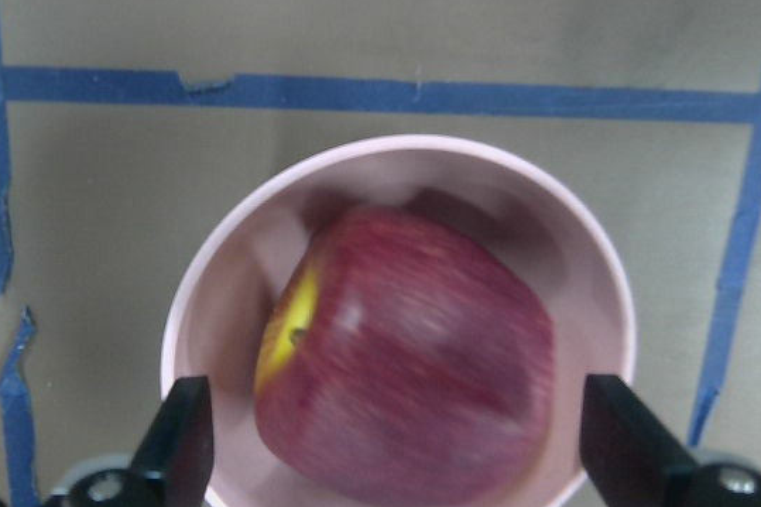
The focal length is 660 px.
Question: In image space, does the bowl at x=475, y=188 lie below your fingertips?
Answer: No.

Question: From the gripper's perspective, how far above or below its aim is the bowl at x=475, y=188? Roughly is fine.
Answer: Nudge it 4 centimetres up.

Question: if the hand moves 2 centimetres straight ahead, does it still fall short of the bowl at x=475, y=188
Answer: Yes

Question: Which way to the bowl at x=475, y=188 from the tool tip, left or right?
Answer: Pretty sure it's right.

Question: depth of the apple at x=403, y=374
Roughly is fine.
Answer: It's about 17 centimetres away.

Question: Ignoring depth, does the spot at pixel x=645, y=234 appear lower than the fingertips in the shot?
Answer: No.

